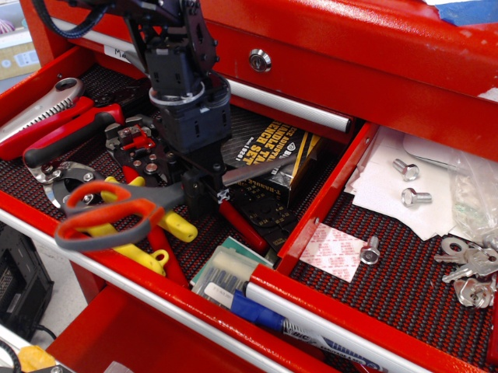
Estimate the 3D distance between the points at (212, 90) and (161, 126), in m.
0.068
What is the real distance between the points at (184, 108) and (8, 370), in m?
0.191
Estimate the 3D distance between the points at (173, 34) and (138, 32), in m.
0.024
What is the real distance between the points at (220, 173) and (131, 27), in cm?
11.1
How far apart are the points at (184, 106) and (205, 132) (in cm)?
3.4
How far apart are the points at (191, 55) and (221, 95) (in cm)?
3.9
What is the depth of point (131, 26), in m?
0.303
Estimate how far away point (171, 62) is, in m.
0.310
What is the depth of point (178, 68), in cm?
31.2
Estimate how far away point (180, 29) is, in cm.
33.1
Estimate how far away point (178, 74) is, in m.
0.314
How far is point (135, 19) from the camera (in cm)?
30.7
